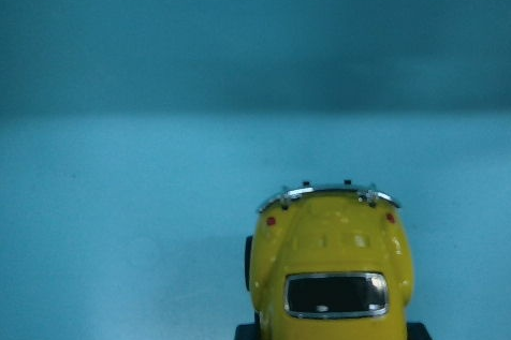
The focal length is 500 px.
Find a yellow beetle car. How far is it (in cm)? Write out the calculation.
Location: (327, 252)
Edge pixels: (253, 305), (405, 305)
Size in the image = 405 - 253 = 152 px
Actual size ≈ 4.1 cm
Distance = focal length · actual size / size in the image = 500 · 4.1 / 152 = 13.5 cm
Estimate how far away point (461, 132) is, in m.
0.178
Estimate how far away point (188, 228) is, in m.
0.187
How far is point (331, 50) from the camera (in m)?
0.171
